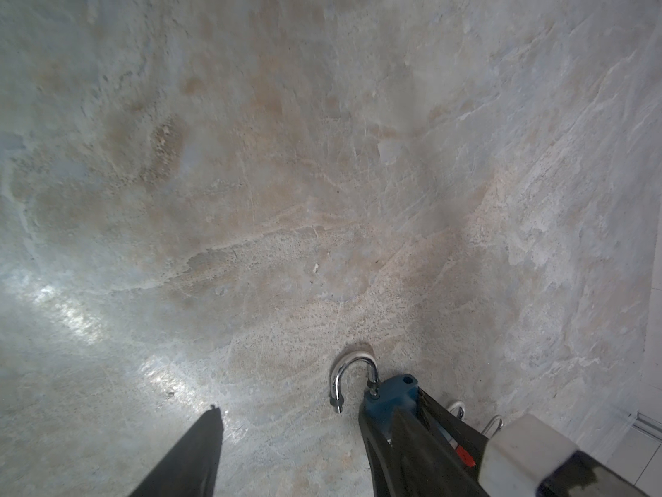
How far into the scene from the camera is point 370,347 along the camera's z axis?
20.7cm

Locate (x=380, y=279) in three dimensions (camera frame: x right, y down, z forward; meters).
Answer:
(0.033, 0.021, 0.196)

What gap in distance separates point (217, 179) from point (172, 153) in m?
0.021

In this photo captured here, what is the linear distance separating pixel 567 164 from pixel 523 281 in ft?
0.361

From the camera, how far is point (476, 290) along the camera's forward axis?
260 mm

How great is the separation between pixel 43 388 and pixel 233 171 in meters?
0.123

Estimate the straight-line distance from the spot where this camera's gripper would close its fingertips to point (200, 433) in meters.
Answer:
0.033

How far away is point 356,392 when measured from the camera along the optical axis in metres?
0.210

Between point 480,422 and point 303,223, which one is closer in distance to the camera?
point 303,223

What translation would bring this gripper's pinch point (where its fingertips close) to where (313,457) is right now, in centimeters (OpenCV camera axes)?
(-0.4, 9.2, 11.1)

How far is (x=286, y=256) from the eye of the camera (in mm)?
155

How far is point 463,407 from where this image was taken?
0.292 metres

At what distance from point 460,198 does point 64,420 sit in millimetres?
267

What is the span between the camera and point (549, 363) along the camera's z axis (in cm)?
38.6

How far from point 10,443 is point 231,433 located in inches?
3.98

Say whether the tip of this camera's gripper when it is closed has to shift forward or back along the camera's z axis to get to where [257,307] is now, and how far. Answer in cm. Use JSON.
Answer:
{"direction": "forward", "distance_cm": 6.2}

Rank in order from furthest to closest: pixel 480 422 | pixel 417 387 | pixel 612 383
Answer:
1. pixel 612 383
2. pixel 480 422
3. pixel 417 387

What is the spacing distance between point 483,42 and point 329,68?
0.388 feet

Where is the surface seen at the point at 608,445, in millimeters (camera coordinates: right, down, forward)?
(635, 425, 678)

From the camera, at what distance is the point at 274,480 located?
0.187 m

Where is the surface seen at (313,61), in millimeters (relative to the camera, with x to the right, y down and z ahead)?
(-10, -85, 141)

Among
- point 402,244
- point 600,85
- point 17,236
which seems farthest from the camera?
point 600,85

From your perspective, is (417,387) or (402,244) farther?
(417,387)

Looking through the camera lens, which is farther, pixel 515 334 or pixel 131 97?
pixel 515 334

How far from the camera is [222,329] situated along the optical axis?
14.4 cm

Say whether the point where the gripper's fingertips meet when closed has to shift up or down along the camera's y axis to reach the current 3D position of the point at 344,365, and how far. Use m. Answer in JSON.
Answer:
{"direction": "down", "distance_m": 0.023}

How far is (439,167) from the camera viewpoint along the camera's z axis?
0.202 metres
